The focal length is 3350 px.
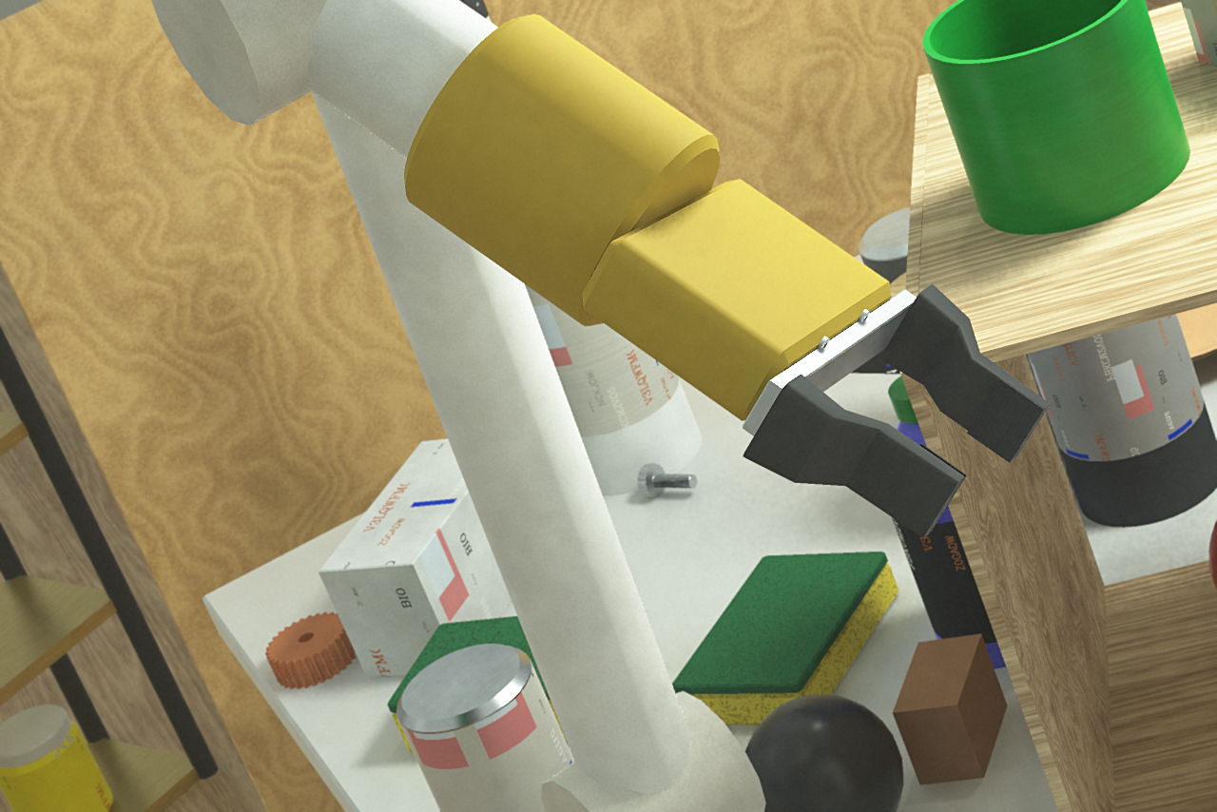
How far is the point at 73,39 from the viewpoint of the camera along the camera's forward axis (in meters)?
2.004

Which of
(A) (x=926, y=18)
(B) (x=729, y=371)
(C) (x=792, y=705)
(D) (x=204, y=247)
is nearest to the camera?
(B) (x=729, y=371)

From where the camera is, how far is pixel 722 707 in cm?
164.2

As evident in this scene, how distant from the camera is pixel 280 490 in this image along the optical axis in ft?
7.026

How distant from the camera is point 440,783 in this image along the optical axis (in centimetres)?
152.1

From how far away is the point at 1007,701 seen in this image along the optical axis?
5.186ft

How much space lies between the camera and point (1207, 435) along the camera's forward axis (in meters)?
1.674

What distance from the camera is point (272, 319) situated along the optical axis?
210.4cm

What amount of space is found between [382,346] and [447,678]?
24.79 inches

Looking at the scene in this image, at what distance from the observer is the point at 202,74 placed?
1054mm

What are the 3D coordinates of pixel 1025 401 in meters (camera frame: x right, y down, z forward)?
(0.127, -0.001, 1.020)

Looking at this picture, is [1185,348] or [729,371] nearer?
[729,371]

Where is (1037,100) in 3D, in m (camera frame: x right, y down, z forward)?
(0.166, -0.118, 1.294)

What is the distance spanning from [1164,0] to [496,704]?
262.0 cm

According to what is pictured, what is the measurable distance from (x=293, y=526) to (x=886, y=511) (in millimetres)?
1227

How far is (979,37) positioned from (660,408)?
55.9 cm

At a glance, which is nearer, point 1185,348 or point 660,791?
point 660,791
